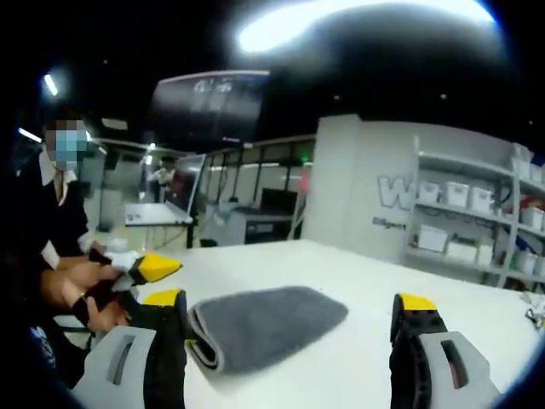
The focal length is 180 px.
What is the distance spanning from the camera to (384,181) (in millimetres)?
2423

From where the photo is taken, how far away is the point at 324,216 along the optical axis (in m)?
2.964

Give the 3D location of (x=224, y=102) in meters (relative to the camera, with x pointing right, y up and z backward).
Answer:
(-0.236, 0.440, -0.601)

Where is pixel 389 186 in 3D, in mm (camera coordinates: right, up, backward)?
(1594, 398, -2373)

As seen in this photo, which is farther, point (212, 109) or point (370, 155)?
point (370, 155)

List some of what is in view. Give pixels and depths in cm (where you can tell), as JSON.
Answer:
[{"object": "monitor", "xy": [183, 200], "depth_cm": 65.5}, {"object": "table", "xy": [358, 281], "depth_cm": 61.3}, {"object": "person", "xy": [51, 221]}]

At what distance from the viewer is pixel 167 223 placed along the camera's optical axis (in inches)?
21.37

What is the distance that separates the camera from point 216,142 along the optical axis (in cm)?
63.1

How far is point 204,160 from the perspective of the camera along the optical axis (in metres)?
0.597

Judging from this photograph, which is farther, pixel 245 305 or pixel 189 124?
pixel 189 124

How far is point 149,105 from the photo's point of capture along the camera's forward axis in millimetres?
596

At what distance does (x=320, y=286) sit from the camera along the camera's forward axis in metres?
0.547

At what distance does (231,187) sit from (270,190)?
178.1 centimetres

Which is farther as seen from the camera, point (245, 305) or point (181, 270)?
point (181, 270)

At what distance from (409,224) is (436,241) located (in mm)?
458

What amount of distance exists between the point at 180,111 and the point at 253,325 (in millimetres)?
823

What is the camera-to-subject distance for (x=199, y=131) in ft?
2.019

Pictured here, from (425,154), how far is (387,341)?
2189 millimetres
